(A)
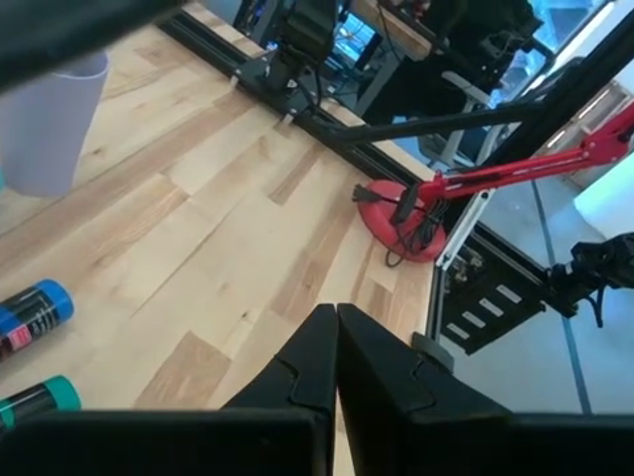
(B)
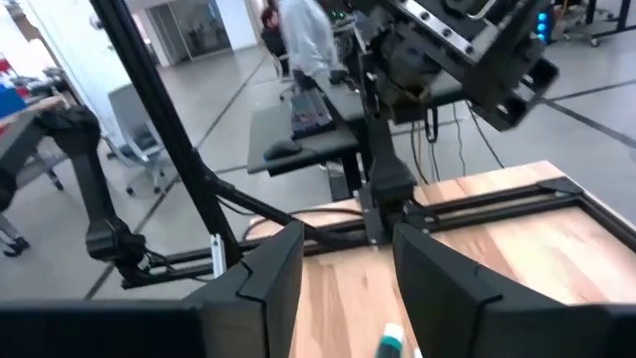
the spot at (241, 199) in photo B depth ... 0.633 m.
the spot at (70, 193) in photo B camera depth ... 3.518 m.
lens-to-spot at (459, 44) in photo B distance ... 0.235 m.
